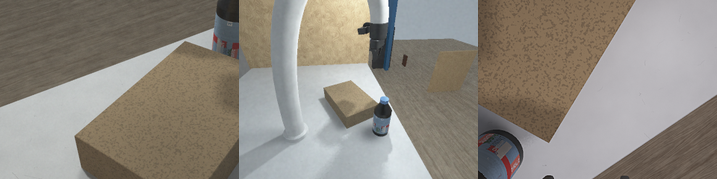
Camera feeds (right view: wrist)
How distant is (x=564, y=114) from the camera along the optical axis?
0.281 meters

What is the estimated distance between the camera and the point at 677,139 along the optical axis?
112.4 cm

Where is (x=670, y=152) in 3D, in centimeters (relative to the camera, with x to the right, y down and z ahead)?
(31.2, 26.9, 113.6)

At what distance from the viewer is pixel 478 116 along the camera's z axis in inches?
13.94

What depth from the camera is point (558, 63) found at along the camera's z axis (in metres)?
0.272

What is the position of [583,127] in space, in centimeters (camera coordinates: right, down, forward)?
(-1.8, 4.9, 35.0)

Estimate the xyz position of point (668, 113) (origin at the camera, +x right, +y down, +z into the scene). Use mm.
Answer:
(91, 31, 342)

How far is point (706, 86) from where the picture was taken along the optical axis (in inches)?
13.11

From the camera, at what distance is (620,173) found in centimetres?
116.5

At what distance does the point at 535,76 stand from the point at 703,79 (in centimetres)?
20.2

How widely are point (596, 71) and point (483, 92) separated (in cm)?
12.7

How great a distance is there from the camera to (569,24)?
26.5 cm

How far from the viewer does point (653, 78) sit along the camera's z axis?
0.335 metres

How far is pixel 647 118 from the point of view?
1.129 ft
